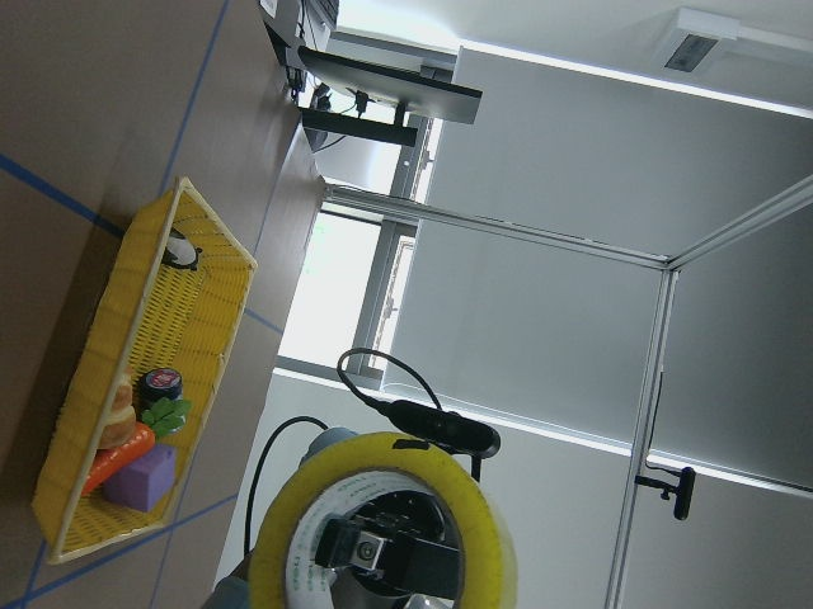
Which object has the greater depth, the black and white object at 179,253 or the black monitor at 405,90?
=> The black monitor
